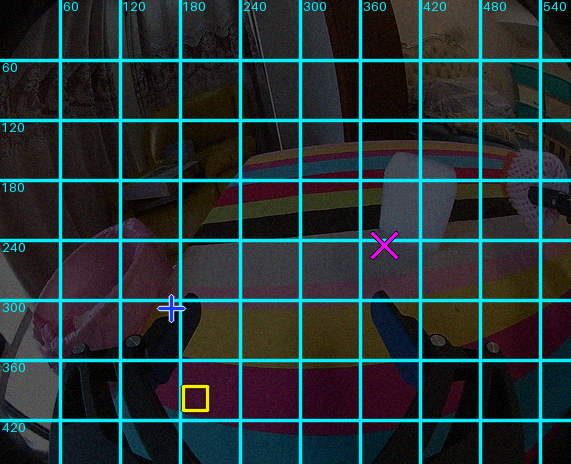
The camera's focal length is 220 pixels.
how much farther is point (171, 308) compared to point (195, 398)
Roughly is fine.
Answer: 0.06 metres.
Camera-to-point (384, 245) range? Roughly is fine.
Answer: 0.18 metres.
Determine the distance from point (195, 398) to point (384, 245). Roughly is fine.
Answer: 0.19 metres.
